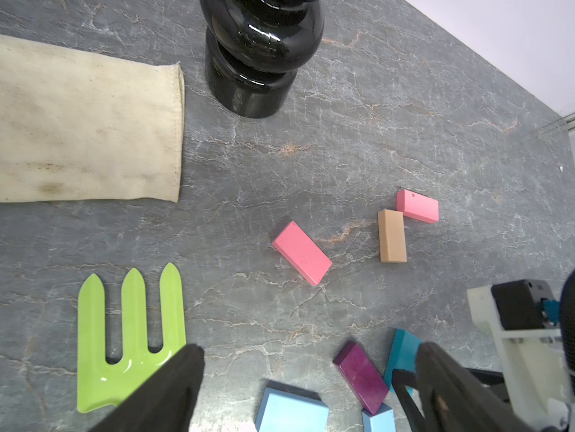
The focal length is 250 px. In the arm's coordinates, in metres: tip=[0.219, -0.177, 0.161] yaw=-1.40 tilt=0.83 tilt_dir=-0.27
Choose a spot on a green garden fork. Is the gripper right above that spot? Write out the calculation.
Green garden fork: at (107, 384)
Going straight down, the gripper lands at: (235, 317)
Error right in the picture ~ -0.089 m
Error up in the picture ~ -0.038 m
Picture right, in the arm's axes = (cos(yaw), sin(yaw)) = (cos(-1.40), sin(-1.40)) = (0.170, -0.985)
Picture up, in the arm's axes = (-sin(yaw), cos(yaw)) = (0.985, 0.170)
Move = error right * picture right + error up * picture up = -0.089 * (0.170, -0.985) + (-0.038) * (0.985, 0.170) = (-0.053, 0.081) m
Target = tip + move = (0.219, -0.177) + (-0.053, 0.081) = (0.166, -0.096) m
Length of the move = sqrt((-0.053)**2 + 0.081**2) = 0.097 m
Lined up (within 0.02 m)? 0.097 >= 0.02, so no
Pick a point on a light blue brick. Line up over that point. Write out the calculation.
Light blue brick: at (378, 425)
Going straight down, the gripper lands at: (235, 317)
Error right in the picture ~ 0.138 m
Error up in the picture ~ -0.098 m
Picture right, in the arm's axes = (cos(yaw), sin(yaw)) = (cos(-1.40), sin(-1.40)) = (0.170, -0.985)
Picture up, in the arm's axes = (-sin(yaw), cos(yaw)) = (0.985, 0.170)
Move = error right * picture right + error up * picture up = 0.138 * (0.170, -0.985) + (-0.098) * (0.985, 0.170) = (-0.073, -0.153) m
Target = tip + move = (0.219, -0.177) + (-0.073, -0.153) = (0.146, -0.330) m
Length of the move = sqrt((-0.073)**2 + (-0.153)**2) = 0.170 m
Lined up to begin with (within 0.02 m)? 0.170 >= 0.02, so no
